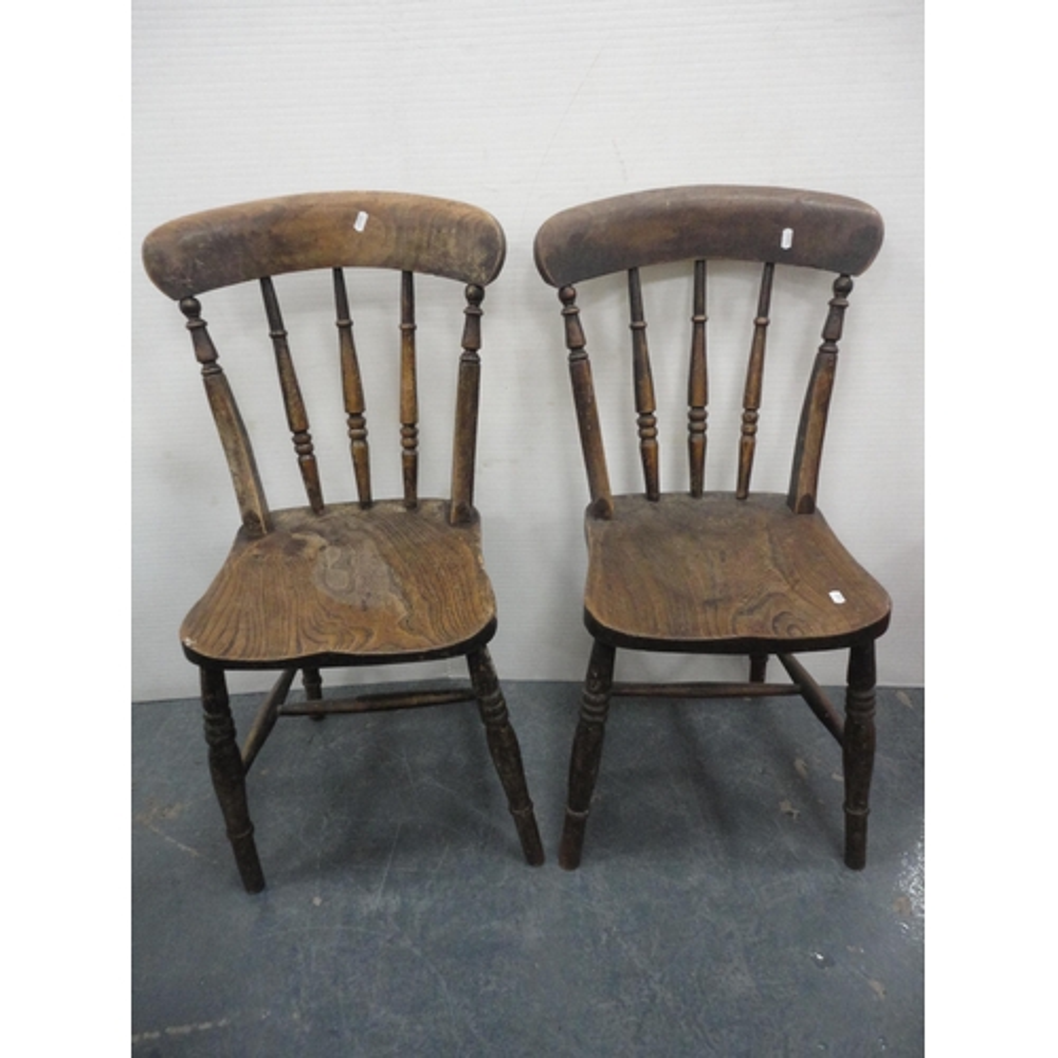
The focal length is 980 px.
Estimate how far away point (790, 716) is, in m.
1.52
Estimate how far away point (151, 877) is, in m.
1.29
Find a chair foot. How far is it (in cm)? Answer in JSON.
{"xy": [587, 752], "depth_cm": 119.6}
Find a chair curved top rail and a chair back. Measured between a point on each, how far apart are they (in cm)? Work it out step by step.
Chair curved top rail: pixel (322, 238), depth ≈ 120.4 cm
Chair back: pixel (335, 252), depth ≈ 121.1 cm
Difference across the image ≈ 2.1 cm
Depth difference = 121.1 - 120.4 = 0.7 cm
Total distance = √(difference across the image² + depth difference²) = √(2.1² + 0.7²) = 2.2 cm
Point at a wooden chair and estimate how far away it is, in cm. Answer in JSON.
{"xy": [322, 542], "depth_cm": 125.3}
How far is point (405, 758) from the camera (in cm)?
146.1
